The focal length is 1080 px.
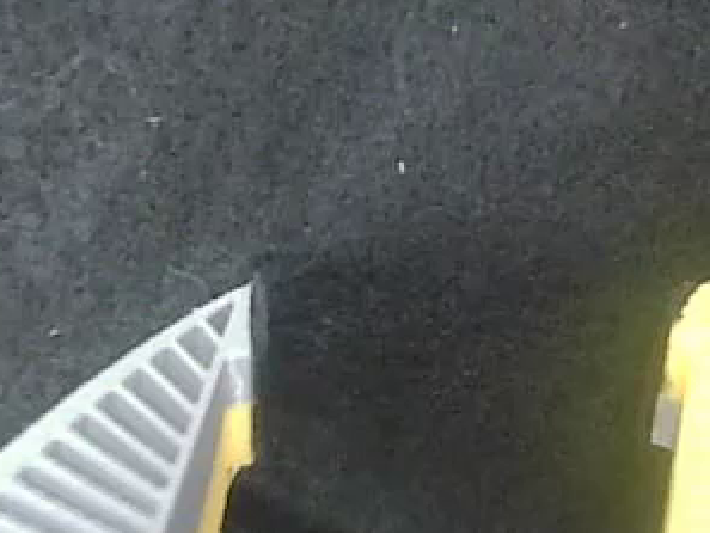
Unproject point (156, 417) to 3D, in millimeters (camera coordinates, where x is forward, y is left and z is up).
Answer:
(105, 19, -14)

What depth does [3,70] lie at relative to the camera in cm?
11.9

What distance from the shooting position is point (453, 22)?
0.12m

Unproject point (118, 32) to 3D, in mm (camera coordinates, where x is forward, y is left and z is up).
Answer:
(119, 26, 26)

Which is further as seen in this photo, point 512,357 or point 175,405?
point 512,357

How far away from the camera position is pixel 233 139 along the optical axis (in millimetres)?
123

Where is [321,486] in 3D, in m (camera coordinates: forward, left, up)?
(0.136, 0.004, -0.027)

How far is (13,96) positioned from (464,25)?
5.1cm

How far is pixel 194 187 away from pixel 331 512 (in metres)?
0.04

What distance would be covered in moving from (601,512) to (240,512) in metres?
0.04

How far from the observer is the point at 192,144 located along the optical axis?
12.3cm

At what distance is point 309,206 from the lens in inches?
4.93

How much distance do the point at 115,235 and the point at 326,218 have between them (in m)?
0.02

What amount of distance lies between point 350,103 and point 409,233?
17mm

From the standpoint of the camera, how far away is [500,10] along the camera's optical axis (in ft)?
0.39

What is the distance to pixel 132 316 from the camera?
12.8cm

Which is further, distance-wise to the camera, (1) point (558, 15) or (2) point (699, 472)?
(1) point (558, 15)

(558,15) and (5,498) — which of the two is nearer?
(5,498)

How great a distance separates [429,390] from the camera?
0.13m

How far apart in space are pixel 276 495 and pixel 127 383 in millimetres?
34

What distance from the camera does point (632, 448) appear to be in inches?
5.35
